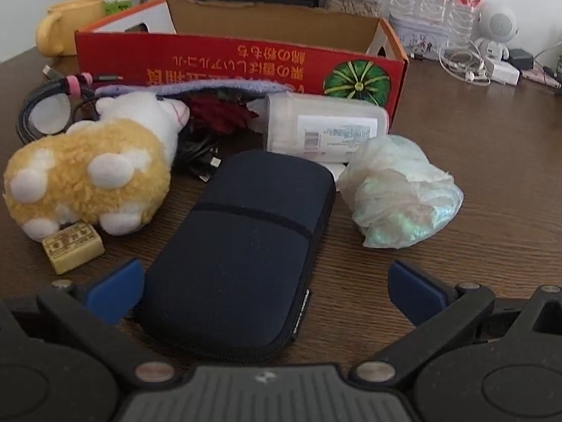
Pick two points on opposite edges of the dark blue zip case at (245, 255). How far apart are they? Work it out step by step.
Real size: about 6.9 cm
Edges: (174, 233), (309, 276)
Size in the image = sqrt((309 - 174)^2 + (276 - 233)^2) = 142 px
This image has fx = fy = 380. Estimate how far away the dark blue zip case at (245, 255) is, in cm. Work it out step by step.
Distance from the camera = focal length * real size / size in the image = 380 * 6.9 / 142 = 18.5 cm
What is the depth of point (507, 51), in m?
0.620
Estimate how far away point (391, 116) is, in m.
0.330
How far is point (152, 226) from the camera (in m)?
0.219
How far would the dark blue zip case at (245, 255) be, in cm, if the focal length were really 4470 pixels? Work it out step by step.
Distance from the camera = focal length * real size / size in the image = 4470 * 6.9 / 142 = 217.2 cm
